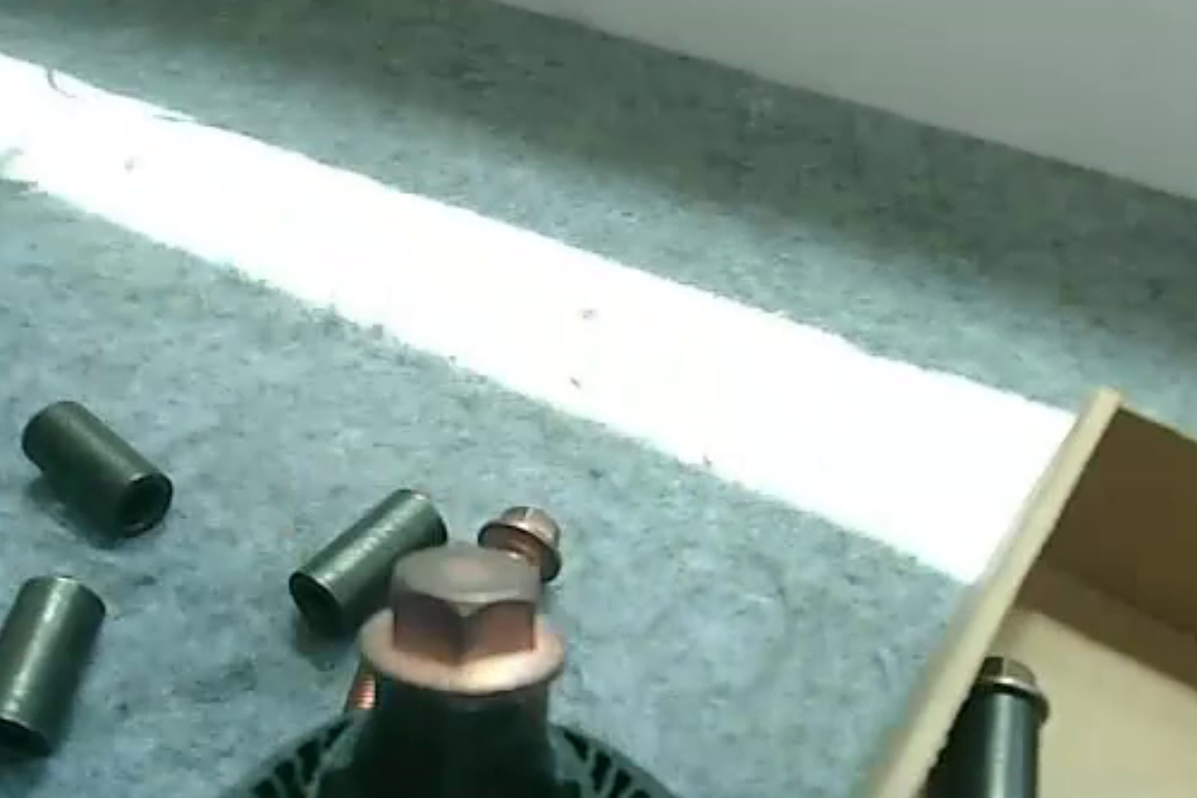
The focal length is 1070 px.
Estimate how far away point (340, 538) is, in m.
0.239
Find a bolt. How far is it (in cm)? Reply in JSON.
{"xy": [522, 531], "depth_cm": 24.1}
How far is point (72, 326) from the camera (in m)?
0.295
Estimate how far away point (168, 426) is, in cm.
27.3
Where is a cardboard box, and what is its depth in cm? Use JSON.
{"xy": [1116, 591], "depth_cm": 26.3}
